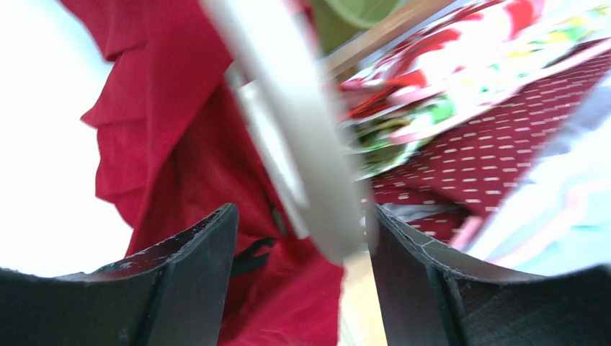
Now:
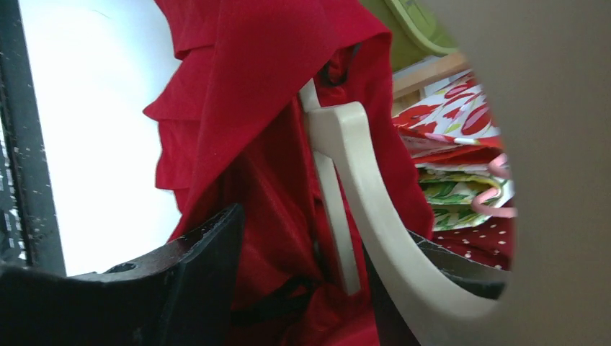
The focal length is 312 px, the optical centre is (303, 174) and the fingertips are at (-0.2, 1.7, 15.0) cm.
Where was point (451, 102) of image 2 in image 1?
[377, 69]
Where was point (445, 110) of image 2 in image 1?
[372, 76]
